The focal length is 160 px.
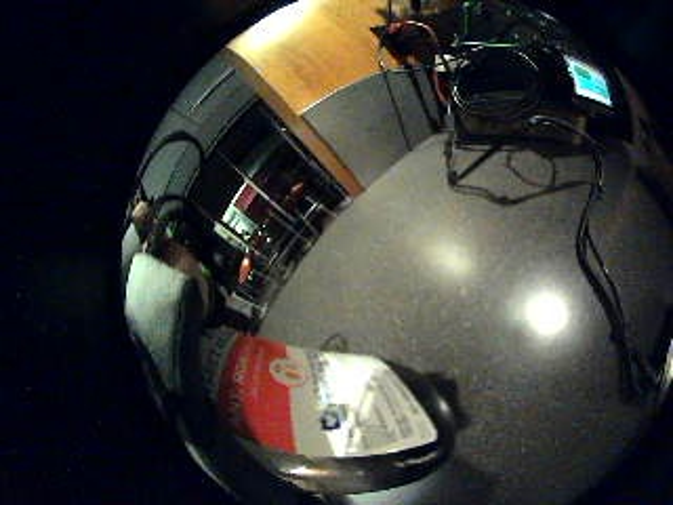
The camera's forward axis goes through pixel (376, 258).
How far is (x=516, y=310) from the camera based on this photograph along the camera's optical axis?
0.089 m

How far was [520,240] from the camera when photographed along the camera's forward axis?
0.110m

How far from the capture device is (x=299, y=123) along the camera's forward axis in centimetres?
23.4

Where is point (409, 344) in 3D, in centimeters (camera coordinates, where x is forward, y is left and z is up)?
(12.2, -2.7, -7.2)

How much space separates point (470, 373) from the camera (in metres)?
0.085

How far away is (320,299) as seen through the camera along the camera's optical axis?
217mm

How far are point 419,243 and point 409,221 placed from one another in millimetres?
42

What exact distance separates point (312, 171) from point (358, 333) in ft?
7.505

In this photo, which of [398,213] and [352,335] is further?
[398,213]

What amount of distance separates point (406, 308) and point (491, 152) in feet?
0.598

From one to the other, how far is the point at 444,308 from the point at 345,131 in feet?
1.240

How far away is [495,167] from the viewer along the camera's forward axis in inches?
6.69

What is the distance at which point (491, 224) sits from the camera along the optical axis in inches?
5.36

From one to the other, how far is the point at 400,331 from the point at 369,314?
41mm

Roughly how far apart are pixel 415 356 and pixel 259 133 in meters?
2.471

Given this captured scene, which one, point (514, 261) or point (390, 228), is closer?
point (514, 261)

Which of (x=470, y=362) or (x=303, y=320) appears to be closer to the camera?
(x=470, y=362)

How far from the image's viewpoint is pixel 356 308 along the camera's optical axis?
174 mm

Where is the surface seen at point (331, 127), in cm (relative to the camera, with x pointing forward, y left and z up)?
(26.6, 9.6, 27.7)

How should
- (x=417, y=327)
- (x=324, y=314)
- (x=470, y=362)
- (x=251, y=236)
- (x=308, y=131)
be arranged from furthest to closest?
(x=251, y=236)
(x=308, y=131)
(x=324, y=314)
(x=417, y=327)
(x=470, y=362)

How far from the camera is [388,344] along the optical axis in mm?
132

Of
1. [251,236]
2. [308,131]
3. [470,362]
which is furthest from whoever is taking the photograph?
[251,236]

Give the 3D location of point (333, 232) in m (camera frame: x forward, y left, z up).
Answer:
(0.307, 0.085, 0.051)
